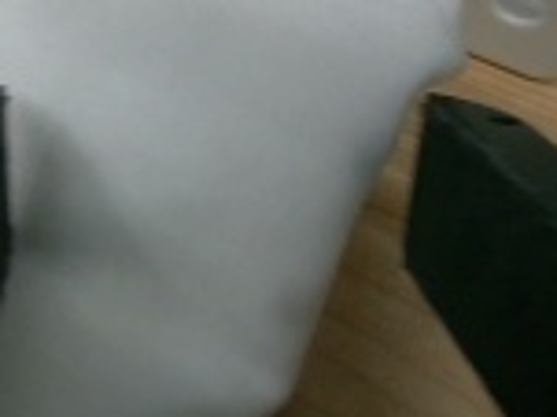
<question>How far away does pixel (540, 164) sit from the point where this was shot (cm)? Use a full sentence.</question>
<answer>Relative to the camera, pixel (540, 164) sits at a depth of 8.8 cm.</answer>
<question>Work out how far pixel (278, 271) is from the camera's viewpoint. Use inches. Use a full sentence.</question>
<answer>Seen from the camera, pixel (278, 271) lies at a depth of 4.0 in.</answer>
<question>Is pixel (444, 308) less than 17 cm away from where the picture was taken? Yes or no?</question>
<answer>Yes.</answer>
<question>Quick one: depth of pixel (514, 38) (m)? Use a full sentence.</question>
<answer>Pixel (514, 38) has a depth from the camera of 0.162 m.</answer>
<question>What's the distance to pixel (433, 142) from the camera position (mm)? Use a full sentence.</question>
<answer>In this image, the depth of pixel (433, 142) is roughly 100 mm.</answer>
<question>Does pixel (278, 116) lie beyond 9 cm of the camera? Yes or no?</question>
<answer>Yes.</answer>
